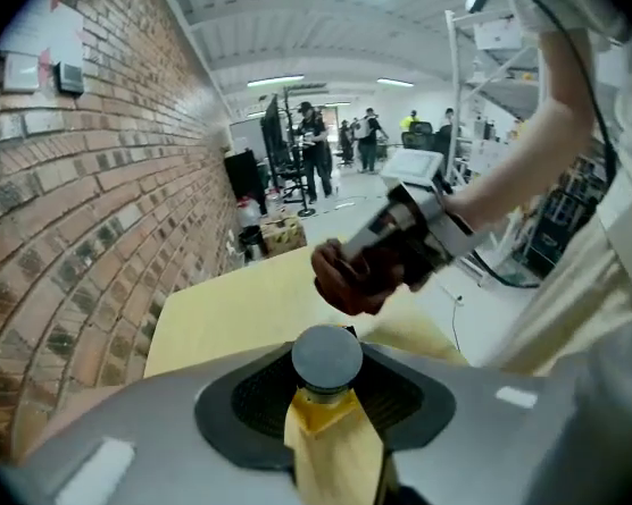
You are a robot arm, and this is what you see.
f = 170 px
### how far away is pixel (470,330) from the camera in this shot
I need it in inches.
Maybe 31.9 inches.

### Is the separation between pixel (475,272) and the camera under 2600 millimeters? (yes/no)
Yes.

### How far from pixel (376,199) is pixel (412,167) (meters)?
About 2.725 meters, straight-line.

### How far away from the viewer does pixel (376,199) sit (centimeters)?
Roughly 265.1 centimeters.

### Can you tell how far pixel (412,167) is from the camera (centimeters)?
18.4 centimeters.

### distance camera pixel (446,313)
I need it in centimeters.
Around 95.6 centimeters.

